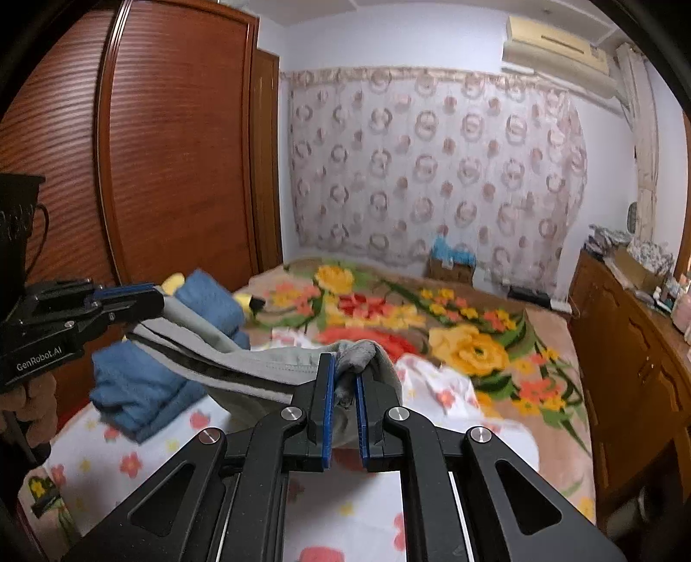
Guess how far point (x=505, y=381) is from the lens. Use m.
0.735 metres
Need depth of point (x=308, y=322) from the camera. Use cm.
96.4 centimetres
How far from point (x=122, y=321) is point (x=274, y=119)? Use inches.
84.5 inches
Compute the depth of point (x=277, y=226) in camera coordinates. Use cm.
213.2 centimetres
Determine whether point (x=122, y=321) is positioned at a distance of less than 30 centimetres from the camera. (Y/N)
Y
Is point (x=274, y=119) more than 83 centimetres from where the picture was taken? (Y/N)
Y
